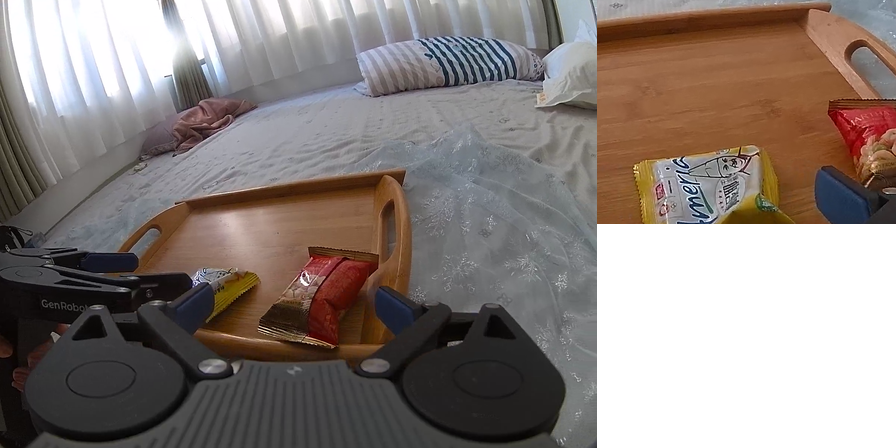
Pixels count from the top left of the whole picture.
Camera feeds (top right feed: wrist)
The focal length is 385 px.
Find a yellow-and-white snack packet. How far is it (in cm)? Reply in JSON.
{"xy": [708, 205], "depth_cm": 19.5}
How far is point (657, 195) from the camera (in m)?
0.204
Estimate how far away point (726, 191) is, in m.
0.201
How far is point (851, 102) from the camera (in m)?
0.254
